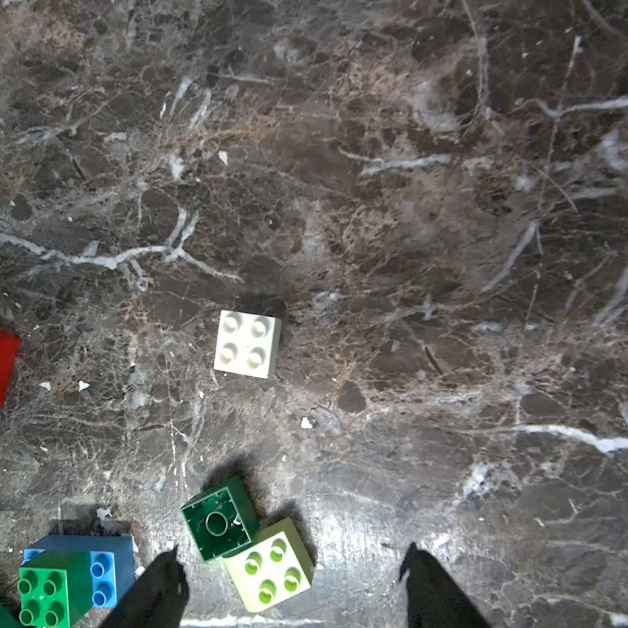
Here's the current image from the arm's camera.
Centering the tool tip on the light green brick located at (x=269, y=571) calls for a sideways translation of 1.2 centimeters left.
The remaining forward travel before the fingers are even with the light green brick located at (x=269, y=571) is 7.5 centimeters.
